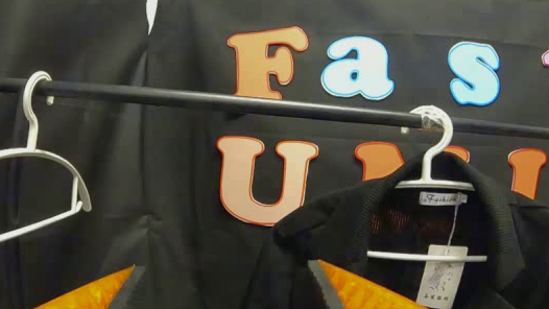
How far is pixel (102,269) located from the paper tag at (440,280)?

Approximately 100.8 centimetres.

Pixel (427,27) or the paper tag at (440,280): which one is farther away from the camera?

Pixel (427,27).

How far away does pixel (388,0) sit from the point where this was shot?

Approximately 112.9 centimetres.

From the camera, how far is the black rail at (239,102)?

Approximately 33.3 centimetres.

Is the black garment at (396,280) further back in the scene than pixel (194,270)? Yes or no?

No.

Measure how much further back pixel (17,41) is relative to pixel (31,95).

Approximately 29.1 centimetres.

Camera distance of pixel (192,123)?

Approximately 124.1 centimetres.

